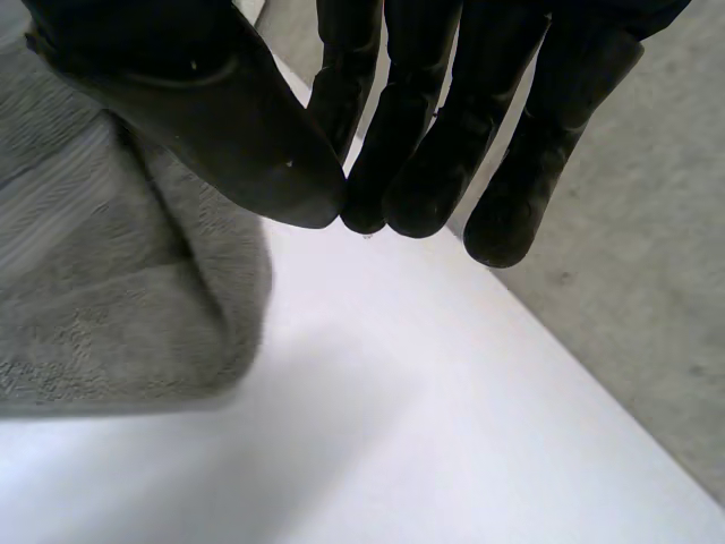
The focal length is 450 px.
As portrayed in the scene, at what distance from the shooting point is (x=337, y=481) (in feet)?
0.973

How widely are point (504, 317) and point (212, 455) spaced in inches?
18.23

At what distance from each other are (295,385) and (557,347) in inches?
18.47

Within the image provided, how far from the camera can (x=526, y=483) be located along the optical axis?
1.272ft

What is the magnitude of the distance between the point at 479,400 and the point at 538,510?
0.348 ft

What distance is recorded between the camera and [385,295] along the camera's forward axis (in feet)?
1.582

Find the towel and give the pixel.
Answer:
(103, 295)

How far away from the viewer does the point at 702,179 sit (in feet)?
1.812

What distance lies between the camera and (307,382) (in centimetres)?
34.2

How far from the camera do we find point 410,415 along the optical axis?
0.377m

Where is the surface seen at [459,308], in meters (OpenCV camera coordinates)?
(0.126, 0.051, 0.559)

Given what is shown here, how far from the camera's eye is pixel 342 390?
35.6 centimetres

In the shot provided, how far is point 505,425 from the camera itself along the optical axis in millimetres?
436

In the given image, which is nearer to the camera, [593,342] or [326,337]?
[326,337]

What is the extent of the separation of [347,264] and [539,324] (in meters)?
0.358

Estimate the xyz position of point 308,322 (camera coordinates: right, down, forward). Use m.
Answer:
(-0.043, 0.047, 0.387)

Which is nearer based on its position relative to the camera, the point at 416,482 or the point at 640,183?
the point at 416,482

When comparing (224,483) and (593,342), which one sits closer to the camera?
(224,483)
